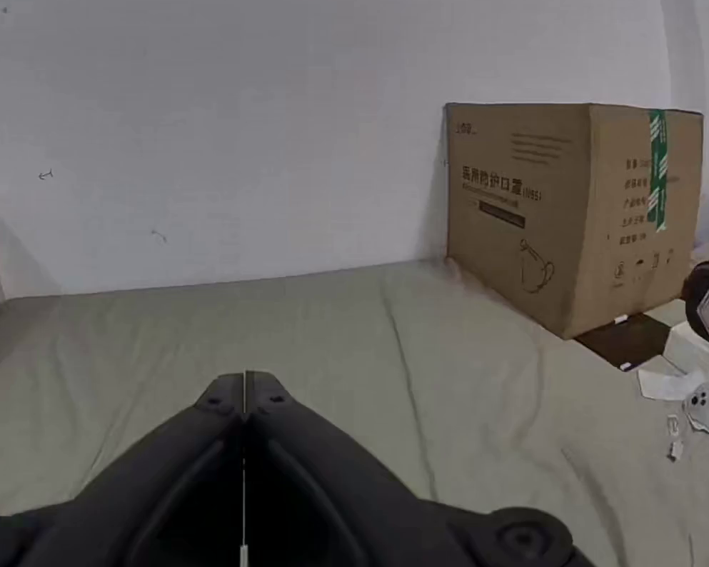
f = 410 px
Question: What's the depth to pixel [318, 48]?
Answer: 102.7 centimetres

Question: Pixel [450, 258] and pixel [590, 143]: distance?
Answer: 69.3 centimetres

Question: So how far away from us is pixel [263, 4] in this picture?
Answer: 92.9 centimetres

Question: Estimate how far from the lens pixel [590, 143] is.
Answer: 70.9 centimetres

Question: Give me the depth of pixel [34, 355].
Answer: 73.2 centimetres

